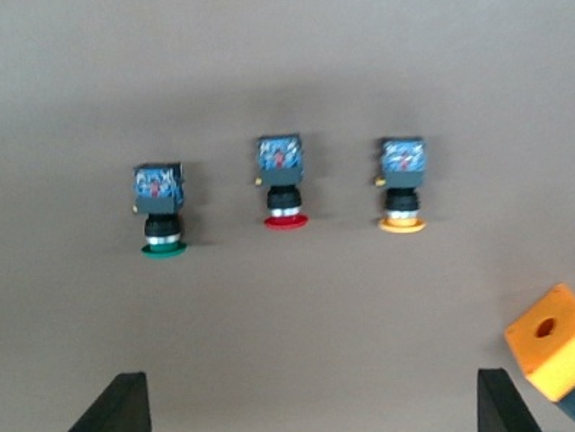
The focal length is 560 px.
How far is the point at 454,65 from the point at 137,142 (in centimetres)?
27.5

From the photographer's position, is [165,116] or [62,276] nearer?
[165,116]

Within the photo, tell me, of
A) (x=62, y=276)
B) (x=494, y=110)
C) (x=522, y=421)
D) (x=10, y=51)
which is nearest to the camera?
(x=522, y=421)

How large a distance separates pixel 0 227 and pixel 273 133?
263 millimetres

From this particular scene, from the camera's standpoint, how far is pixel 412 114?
0.46 meters

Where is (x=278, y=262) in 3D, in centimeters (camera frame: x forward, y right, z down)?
(51.2, -0.7, 4.1)

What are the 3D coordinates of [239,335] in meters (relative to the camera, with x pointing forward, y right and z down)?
(0.541, -0.044, 0.111)

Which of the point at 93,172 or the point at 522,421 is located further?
the point at 93,172

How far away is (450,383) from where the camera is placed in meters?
0.53

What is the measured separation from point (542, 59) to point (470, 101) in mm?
67

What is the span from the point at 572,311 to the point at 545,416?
0.15m

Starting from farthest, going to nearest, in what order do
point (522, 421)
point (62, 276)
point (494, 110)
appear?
1. point (62, 276)
2. point (494, 110)
3. point (522, 421)

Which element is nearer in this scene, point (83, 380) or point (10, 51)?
point (10, 51)

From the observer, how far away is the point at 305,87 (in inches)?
18.08

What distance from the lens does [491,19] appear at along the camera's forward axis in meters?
0.42

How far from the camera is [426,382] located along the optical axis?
0.54 m

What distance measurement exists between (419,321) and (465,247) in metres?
0.08

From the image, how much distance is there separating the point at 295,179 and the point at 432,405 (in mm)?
267

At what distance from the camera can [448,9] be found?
0.42m

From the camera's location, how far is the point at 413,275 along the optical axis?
502mm

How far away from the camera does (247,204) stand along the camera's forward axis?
498mm

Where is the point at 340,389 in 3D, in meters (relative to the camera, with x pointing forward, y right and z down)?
(0.548, 0.052, 0.166)

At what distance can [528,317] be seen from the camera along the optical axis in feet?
1.62
